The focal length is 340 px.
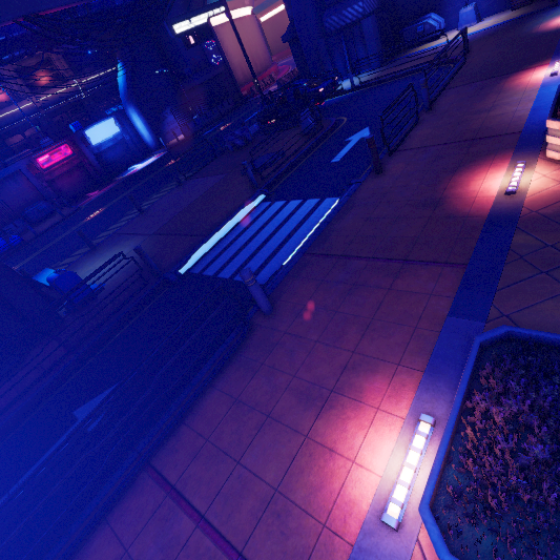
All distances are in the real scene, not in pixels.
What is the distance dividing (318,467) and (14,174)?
35.2 meters

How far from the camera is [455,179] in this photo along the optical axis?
25.0ft

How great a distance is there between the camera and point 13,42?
76.9ft

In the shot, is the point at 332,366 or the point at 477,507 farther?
the point at 332,366

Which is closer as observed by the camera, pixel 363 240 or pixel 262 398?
pixel 262 398

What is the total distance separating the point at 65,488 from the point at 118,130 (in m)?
35.8

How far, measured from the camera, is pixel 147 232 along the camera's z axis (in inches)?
554

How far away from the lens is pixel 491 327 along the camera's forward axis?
178 inches

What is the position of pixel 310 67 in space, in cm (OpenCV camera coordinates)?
(221, -1529, 2362)

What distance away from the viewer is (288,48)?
69384 mm

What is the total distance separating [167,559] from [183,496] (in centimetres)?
65

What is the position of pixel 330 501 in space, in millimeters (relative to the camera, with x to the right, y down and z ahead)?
(557, 2428, 3778)

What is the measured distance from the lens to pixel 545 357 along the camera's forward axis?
2.98 m

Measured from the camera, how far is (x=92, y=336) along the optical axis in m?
8.99

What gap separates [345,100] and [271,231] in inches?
517

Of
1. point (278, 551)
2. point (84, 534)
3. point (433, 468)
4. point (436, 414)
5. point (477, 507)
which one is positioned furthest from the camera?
point (84, 534)

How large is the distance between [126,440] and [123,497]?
1190 mm

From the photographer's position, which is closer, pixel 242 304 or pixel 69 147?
pixel 242 304

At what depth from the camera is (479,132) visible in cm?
883

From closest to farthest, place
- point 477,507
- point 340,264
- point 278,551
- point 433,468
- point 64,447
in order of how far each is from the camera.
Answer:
point 477,507, point 433,468, point 278,551, point 64,447, point 340,264

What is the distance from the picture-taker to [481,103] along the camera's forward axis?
10237 millimetres

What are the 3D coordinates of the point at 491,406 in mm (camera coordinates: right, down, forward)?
(1925, 1141, 3086)

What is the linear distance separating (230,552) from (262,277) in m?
5.31
